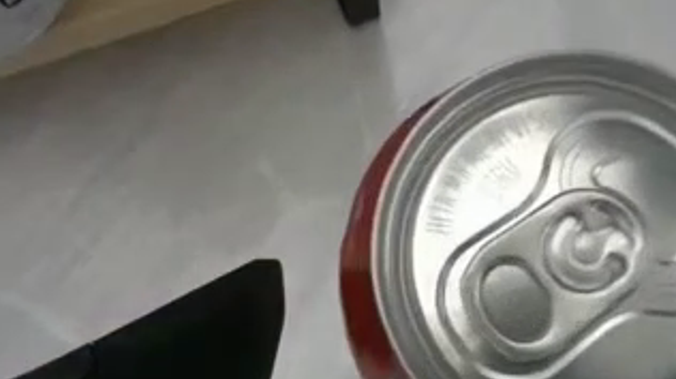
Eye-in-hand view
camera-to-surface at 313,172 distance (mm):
221
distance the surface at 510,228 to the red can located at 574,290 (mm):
10
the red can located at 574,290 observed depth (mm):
77
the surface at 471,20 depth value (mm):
229
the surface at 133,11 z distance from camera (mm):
193
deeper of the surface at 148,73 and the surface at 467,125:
surface at 148,73
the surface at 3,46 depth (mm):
182
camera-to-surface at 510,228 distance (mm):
80
